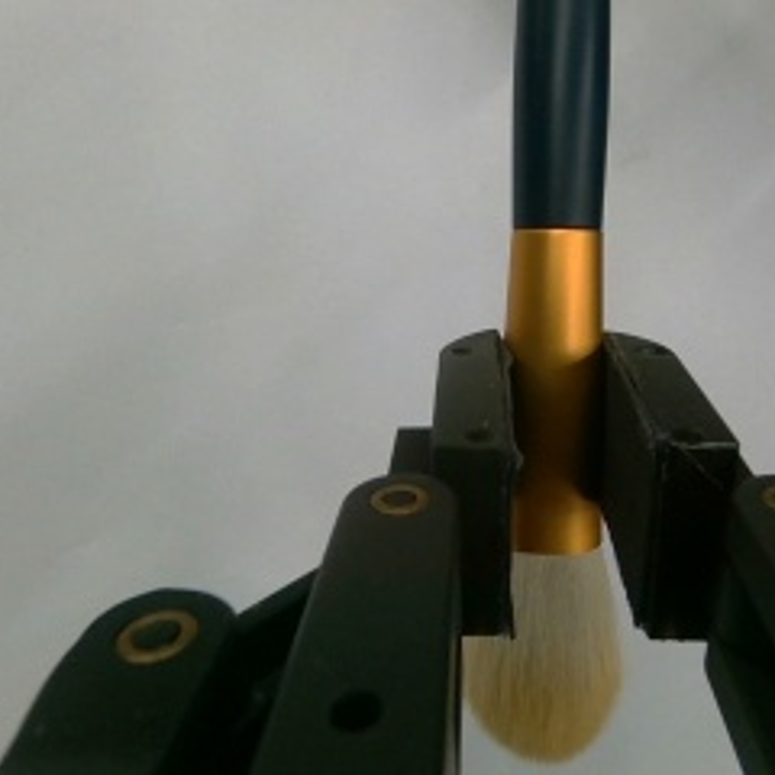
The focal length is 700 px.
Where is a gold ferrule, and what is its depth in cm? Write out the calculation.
Location: (553, 327)
Endpoints: (553, 230), (553, 553)
Size in pixels = 553 - 230 = 323 px
True size ≈ 4.0 cm
Depth = focal length · true size / size in pixels = 700 · 4.0 / 323 = 8.7 cm
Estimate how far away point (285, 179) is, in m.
0.206
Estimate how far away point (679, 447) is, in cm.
7.2
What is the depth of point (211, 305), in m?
0.191
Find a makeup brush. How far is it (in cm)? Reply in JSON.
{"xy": [544, 679], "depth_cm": 9.1}
